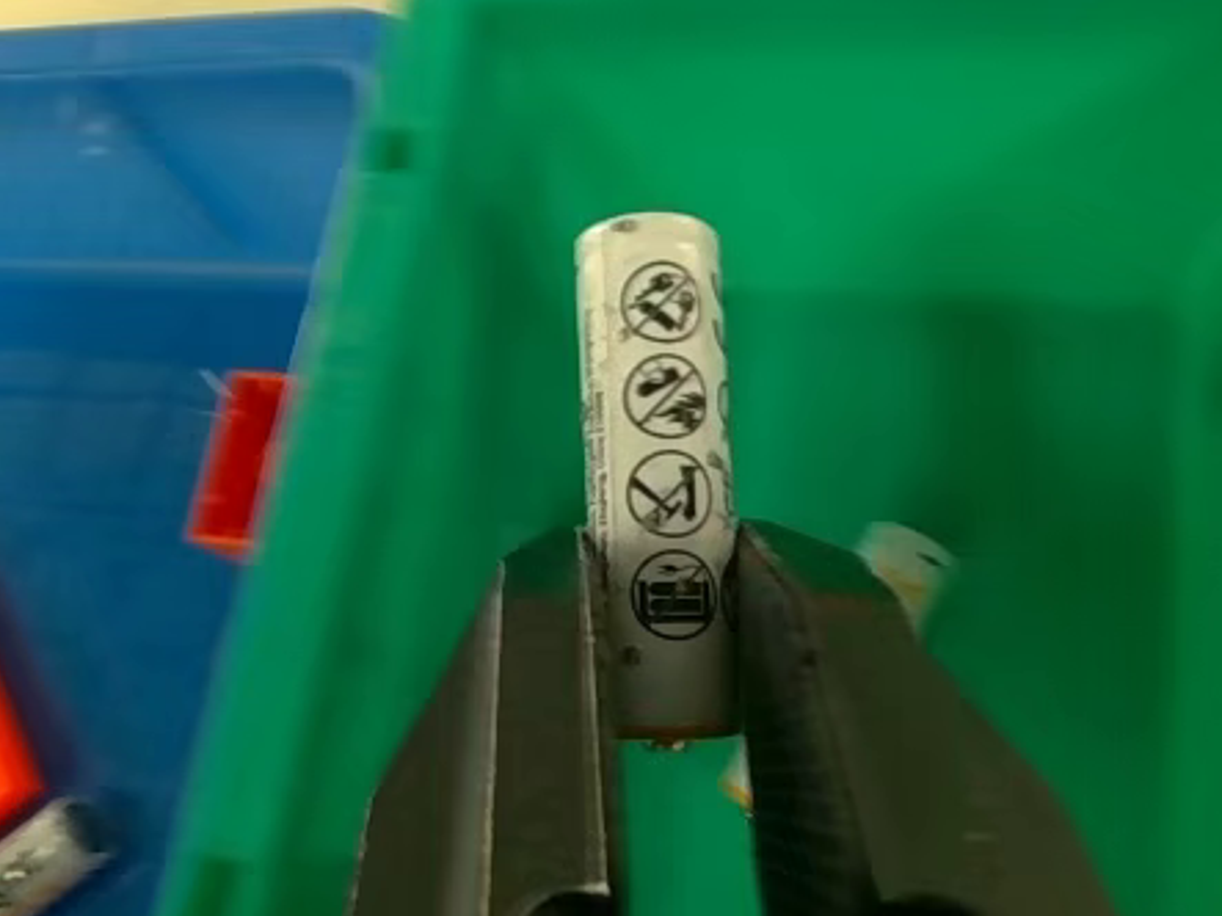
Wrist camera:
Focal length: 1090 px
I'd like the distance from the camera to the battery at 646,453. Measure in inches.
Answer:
In this image, the depth of the battery at 646,453 is roughly 3.7 inches.
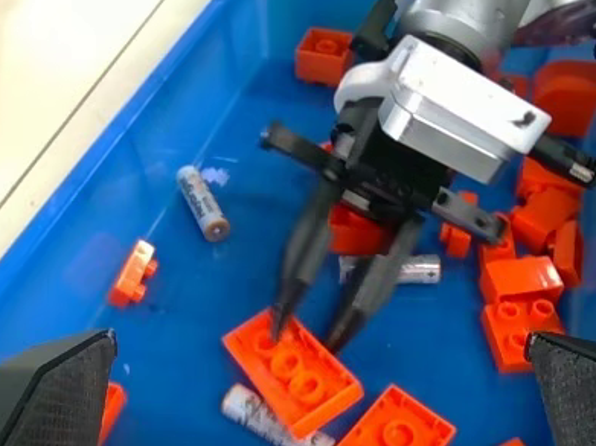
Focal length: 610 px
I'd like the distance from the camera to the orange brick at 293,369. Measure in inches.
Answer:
In this image, the depth of the orange brick at 293,369 is roughly 9.6 inches.
